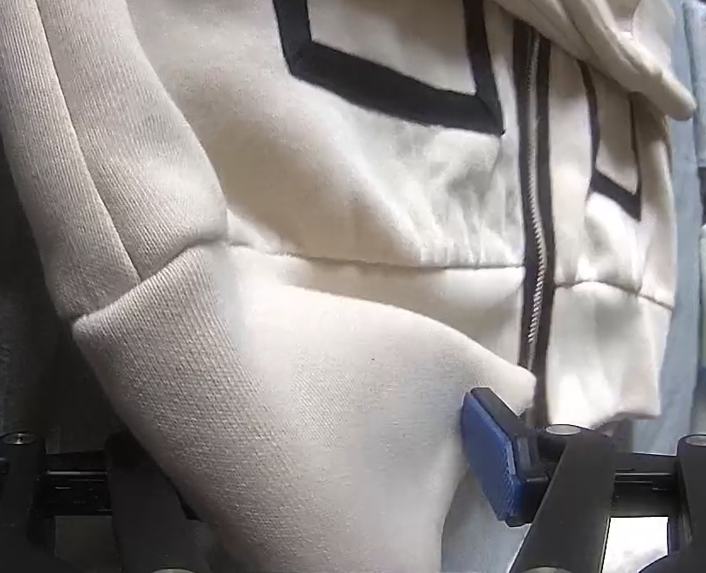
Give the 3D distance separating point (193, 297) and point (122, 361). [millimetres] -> 15 millimetres
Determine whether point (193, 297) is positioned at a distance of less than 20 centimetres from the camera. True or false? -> true
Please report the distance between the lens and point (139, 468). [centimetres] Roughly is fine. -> 9 centimetres
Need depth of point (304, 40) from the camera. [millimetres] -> 166 millimetres
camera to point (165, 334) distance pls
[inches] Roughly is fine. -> 4 inches
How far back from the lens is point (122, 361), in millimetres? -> 91 millimetres
